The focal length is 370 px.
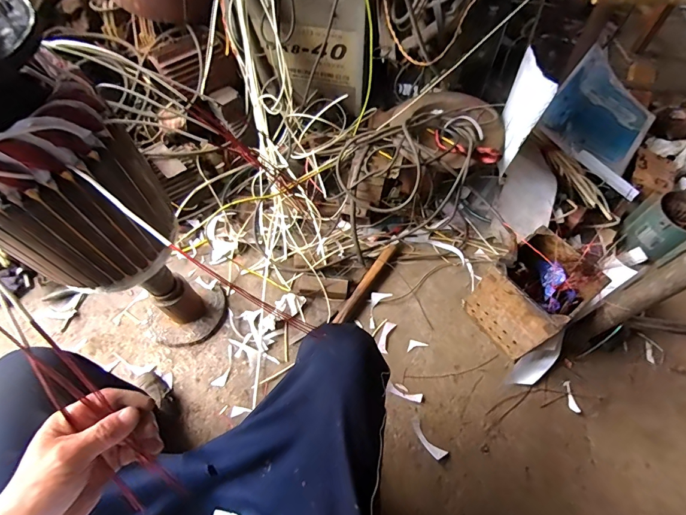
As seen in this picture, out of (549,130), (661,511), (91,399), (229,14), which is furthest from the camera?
(549,130)

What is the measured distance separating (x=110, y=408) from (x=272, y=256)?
0.738 meters

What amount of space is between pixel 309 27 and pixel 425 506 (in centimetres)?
123.8

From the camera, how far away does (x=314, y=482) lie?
17.00 inches

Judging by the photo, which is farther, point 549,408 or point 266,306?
point 549,408

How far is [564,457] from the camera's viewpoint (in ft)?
2.682

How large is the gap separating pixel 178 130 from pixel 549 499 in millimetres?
1366

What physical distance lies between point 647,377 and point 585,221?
441mm

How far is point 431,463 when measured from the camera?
0.820m

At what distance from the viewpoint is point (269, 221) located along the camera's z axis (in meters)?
1.134

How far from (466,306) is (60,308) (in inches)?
44.19

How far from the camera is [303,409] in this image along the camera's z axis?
0.469 meters

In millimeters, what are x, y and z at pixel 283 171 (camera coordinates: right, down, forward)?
(-174, -251, 1068)

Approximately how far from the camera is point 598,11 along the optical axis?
39.94 inches

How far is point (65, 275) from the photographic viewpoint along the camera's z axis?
56.8cm

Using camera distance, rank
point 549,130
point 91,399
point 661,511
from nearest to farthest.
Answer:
point 91,399 < point 661,511 < point 549,130

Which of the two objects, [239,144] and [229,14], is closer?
[229,14]

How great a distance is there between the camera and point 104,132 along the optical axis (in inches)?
18.83

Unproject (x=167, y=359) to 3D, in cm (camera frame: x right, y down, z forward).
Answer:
(-45.3, 26.4, 94.7)

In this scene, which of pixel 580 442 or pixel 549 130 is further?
pixel 549 130

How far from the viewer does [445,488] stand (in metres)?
0.790

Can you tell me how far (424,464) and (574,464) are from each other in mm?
328

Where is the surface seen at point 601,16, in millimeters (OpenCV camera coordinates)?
(724, -674, 1023)
